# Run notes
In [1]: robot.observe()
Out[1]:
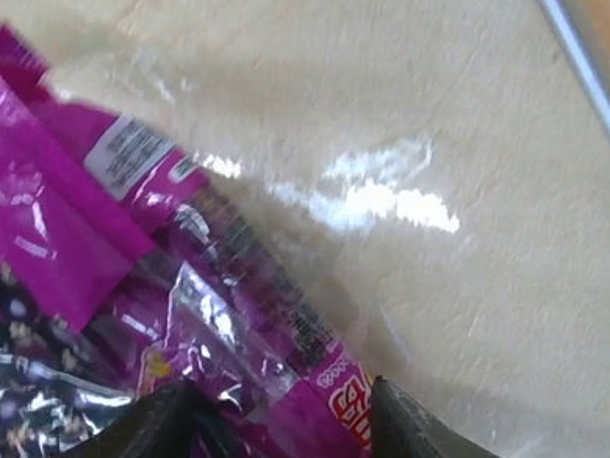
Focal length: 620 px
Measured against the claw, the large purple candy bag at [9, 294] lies left.
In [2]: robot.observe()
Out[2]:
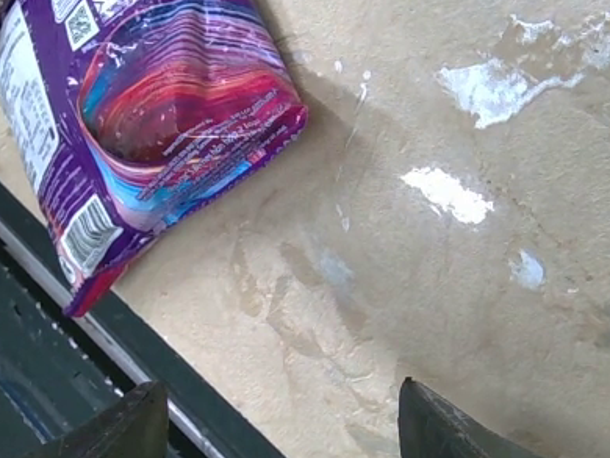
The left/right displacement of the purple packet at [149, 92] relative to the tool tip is 3.9 cm left.
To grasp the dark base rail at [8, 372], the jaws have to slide left.
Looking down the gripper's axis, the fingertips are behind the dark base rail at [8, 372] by 10.3 cm.
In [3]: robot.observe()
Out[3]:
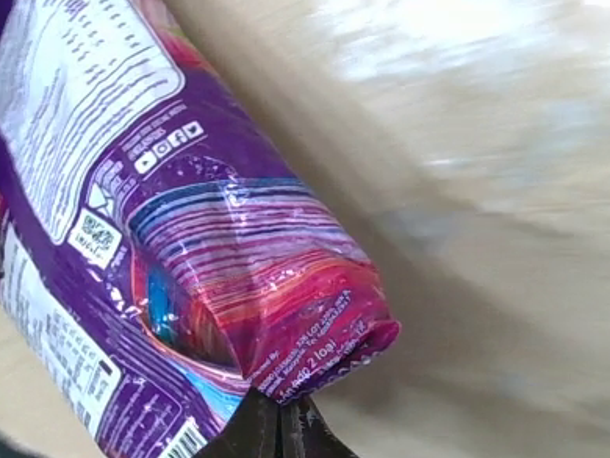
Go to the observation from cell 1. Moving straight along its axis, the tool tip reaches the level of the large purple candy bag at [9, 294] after 1.0 cm.
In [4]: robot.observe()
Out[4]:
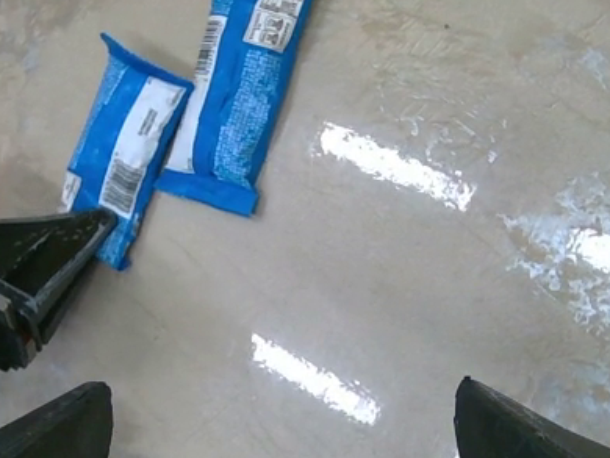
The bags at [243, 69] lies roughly 22.5 cm from the fingertips.
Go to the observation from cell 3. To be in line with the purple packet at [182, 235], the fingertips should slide 2.0 cm left.
